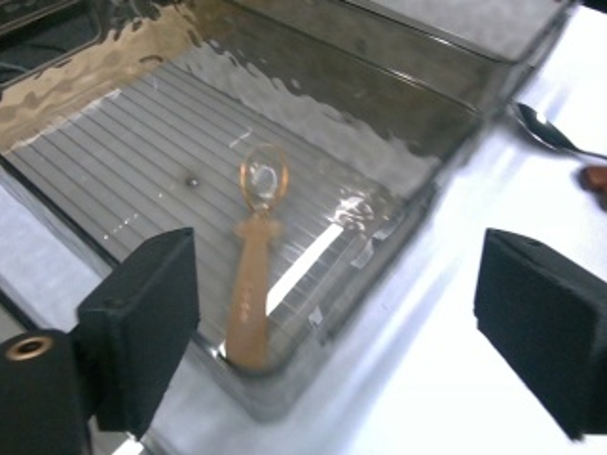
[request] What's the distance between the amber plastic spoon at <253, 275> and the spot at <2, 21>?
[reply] around 0.209 m
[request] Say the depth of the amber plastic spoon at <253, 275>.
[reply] around 0.219 m
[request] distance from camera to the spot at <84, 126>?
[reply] around 0.280 m
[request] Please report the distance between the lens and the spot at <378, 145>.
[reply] around 0.239 m
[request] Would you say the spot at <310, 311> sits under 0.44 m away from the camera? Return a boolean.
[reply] true
